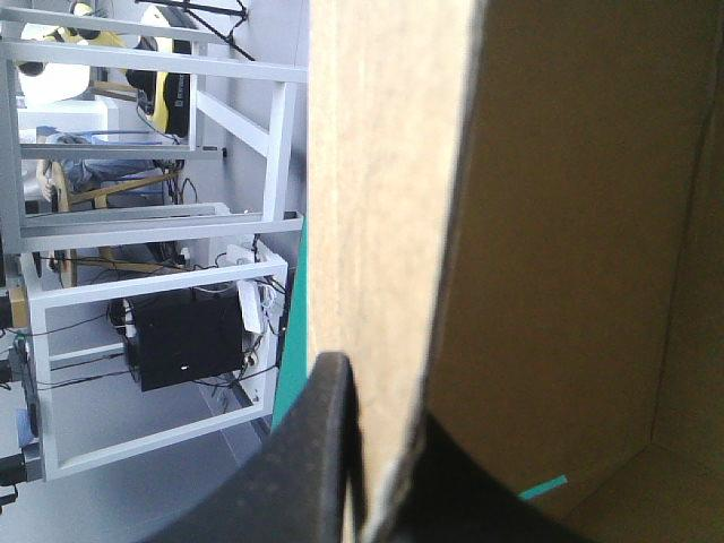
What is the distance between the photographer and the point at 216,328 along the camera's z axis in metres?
2.701

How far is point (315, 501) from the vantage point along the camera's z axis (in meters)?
0.066

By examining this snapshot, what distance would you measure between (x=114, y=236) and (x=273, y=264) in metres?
0.670

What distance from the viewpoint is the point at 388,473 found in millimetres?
74

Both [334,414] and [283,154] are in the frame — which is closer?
[334,414]

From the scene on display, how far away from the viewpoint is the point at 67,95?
455.4 cm

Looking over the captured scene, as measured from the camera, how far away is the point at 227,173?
3.362 m

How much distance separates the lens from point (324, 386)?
9.8 cm

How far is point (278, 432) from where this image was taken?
83 mm

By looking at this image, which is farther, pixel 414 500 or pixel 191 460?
pixel 191 460

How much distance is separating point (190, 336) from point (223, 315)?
17.9cm

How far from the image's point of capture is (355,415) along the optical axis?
0.099 meters

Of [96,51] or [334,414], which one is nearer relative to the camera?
[334,414]

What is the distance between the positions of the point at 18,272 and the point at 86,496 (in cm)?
117.7

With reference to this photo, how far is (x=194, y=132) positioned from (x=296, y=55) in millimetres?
1241

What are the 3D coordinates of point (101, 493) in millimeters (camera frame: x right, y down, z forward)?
(-1250, 1227, 2766)

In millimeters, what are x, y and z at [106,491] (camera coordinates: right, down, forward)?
(-1228, 1221, 2778)

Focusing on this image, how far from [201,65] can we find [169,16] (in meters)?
1.314

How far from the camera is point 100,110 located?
4.616 metres

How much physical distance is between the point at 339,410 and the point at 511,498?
31 mm

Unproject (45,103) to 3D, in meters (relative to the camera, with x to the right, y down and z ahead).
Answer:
(-2.470, -1.115, 4.489)

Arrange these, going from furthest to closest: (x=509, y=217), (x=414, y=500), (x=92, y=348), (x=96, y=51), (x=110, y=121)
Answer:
(x=110, y=121), (x=92, y=348), (x=96, y=51), (x=509, y=217), (x=414, y=500)

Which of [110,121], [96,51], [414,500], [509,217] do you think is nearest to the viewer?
[414,500]
